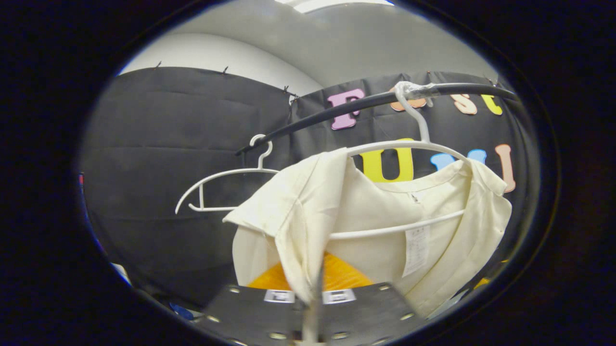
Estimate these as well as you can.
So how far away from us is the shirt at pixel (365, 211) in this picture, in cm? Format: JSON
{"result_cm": 14.1}

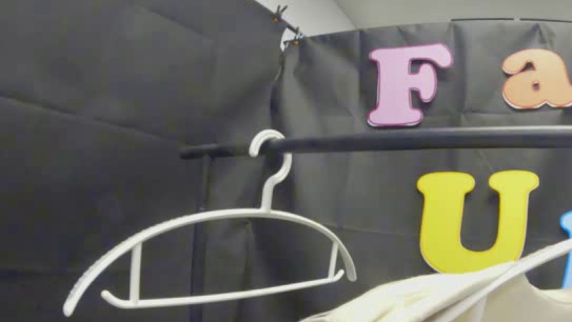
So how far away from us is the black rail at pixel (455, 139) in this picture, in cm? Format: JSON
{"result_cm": 26.0}

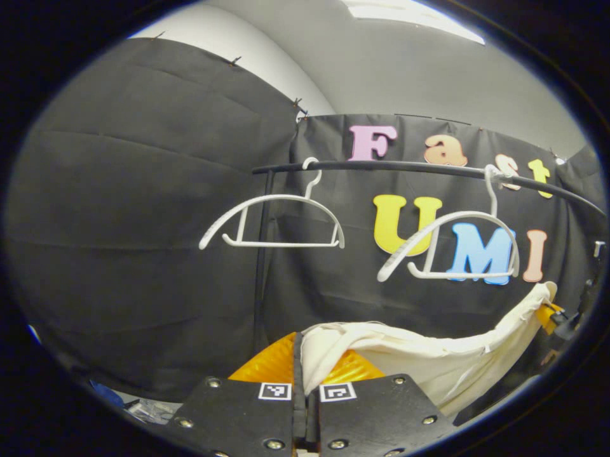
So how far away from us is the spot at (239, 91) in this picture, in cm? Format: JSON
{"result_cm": 80.0}

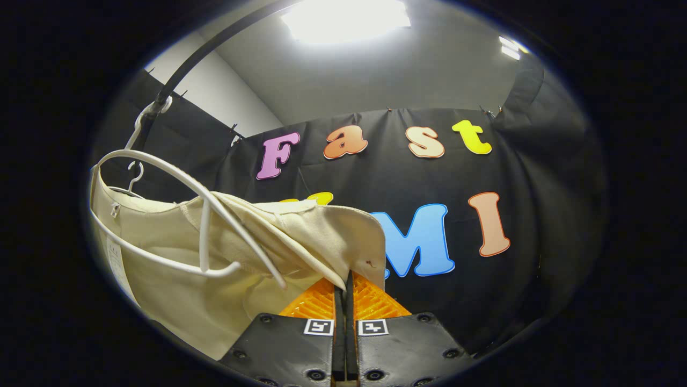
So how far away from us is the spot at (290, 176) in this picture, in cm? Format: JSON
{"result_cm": 81.1}

